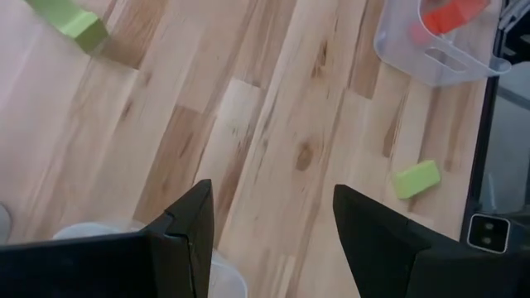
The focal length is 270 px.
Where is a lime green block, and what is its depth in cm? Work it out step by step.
Pixel: (418, 178)
Opposite edges: (394, 189), (438, 170)
Size in the image = √((438 − 394)² + (189 − 170)²) = 48 px
Physical size ≈ 6.3 cm
Distance = focal length × physical size / size in the image = 270 × 6.3 / 48 = 35.4 cm
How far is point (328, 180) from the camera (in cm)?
31.8
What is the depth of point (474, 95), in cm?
39.4
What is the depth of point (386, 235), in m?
0.07
